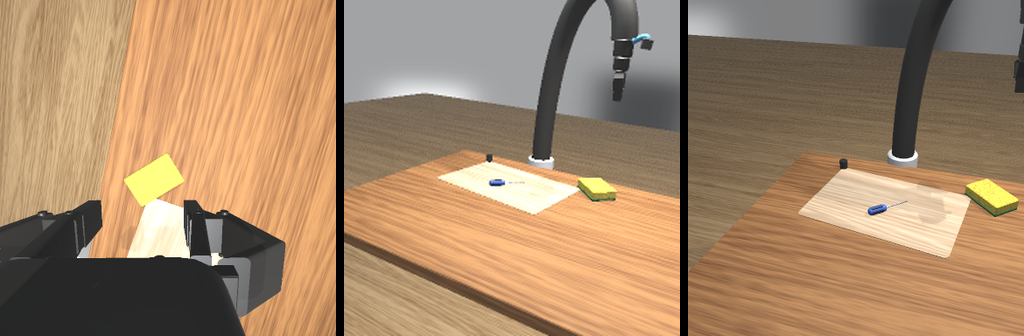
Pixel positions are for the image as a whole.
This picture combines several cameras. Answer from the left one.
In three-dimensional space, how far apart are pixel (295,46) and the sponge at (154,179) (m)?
0.420 m
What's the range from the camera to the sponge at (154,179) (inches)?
15.0 in
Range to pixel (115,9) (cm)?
93.9 cm
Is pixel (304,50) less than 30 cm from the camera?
no
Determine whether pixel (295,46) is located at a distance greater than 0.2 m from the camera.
yes
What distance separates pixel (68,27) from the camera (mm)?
949 mm
